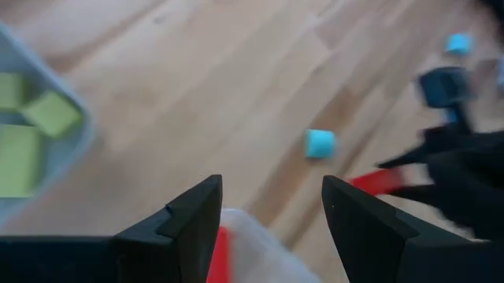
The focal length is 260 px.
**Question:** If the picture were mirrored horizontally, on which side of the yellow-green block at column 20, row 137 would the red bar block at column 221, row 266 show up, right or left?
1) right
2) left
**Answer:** 2) left

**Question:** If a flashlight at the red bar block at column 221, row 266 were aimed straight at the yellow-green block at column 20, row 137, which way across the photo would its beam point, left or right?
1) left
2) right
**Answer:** 1) left

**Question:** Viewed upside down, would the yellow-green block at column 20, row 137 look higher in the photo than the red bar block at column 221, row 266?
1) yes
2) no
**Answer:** 2) no

